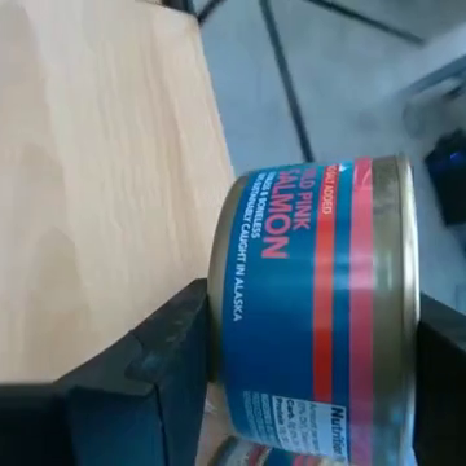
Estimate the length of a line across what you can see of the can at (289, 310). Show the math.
Physical span: about 4.1 cm
Edge pixels: (212, 310), (417, 310)
Apparent span = 417 - 212 = 205 px
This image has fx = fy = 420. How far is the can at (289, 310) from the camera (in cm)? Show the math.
Distance from the camera = focal length * physical span / apparent span = 420 * 4.1 / 205 = 8.4 cm
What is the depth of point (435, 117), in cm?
271.0
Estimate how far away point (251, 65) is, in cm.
168.7
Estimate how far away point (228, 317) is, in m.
0.089
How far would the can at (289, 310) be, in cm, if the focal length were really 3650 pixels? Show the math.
Distance from the camera = focal length * physical span / apparent span = 3650 * 4.1 / 205 = 73.0 cm
